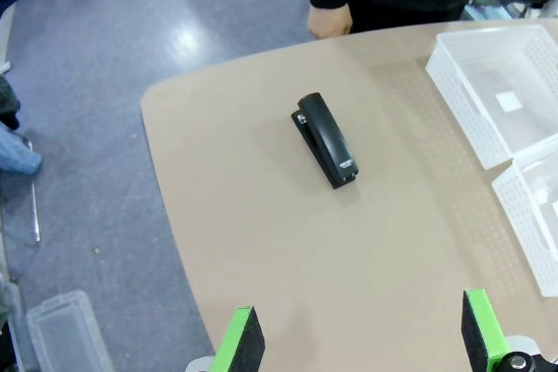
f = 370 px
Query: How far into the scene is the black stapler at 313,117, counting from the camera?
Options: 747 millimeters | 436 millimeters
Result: 436 millimeters
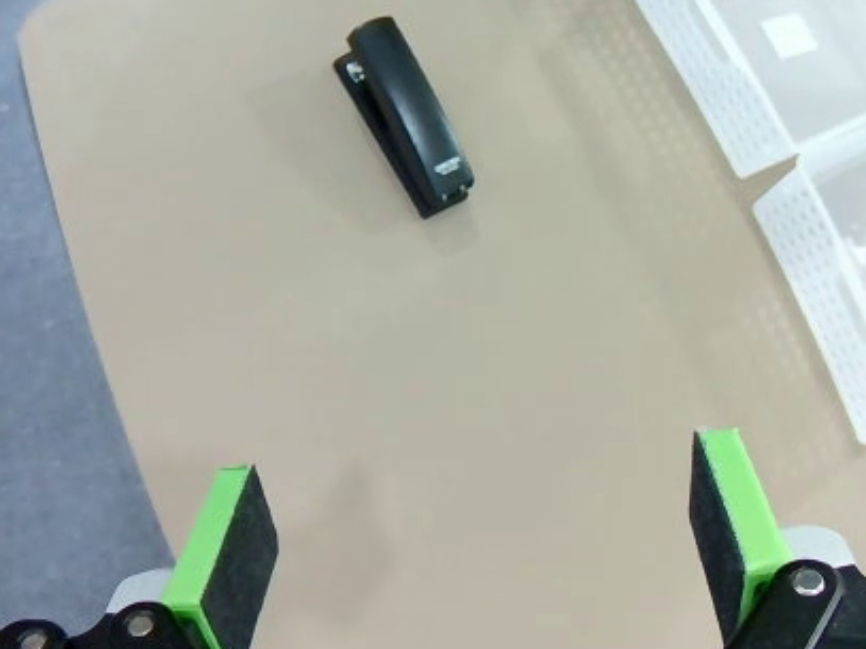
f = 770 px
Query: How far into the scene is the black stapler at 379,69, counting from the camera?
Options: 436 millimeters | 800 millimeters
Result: 436 millimeters
